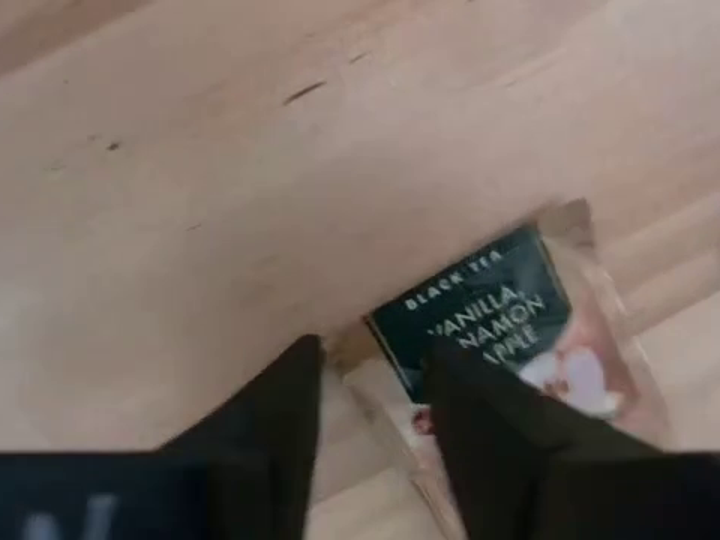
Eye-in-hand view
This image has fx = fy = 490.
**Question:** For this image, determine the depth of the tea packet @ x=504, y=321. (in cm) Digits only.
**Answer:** 9.9

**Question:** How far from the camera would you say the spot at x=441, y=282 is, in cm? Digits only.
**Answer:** 9.4

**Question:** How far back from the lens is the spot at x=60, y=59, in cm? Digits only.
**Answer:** 7.4

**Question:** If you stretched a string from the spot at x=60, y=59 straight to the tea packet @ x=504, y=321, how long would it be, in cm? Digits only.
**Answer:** 9.1

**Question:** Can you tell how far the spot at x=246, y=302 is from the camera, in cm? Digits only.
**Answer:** 9.1

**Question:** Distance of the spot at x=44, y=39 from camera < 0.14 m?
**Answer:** yes

